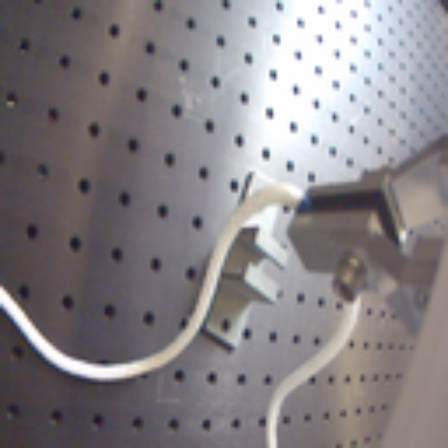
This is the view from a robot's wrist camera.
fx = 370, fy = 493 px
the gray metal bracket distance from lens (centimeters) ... 22.3
